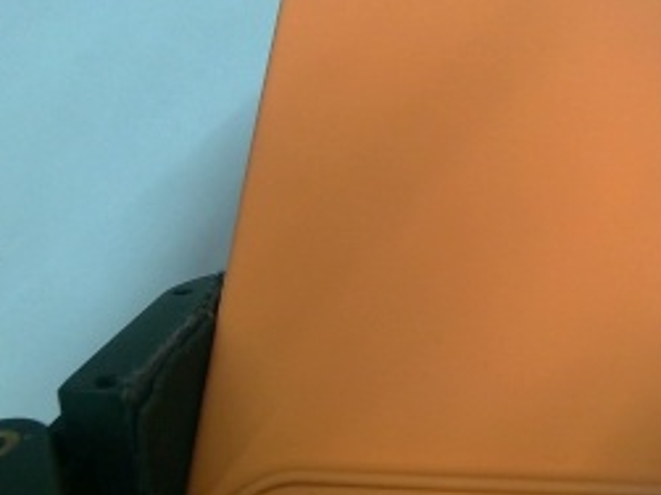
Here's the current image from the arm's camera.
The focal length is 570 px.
### Say the depth of the point at <104, 335>. Use centimetres.
about 16.1 cm

### Say the depth of the point at <67, 372>. Use centimetres.
about 15.8 cm

### Say the depth of the point at <446, 125>. Use centimetres.
about 8.3 cm

### Say the depth of the point at <612, 19>. Use centimetres.
about 8.9 cm

### Say the depth of the point at <214, 175>. Use centimetres.
about 17.7 cm

### Say the depth of the point at <427, 464>. Use centimetres.
about 6.2 cm

### How much distance lies between the point at <446, 125> and the point at <104, 335>, point to point, in centimetres?
about 11.7 cm

### How far into the scene is the point at <217, 390>, counting from the camera, in centimetres?
about 7.0 cm

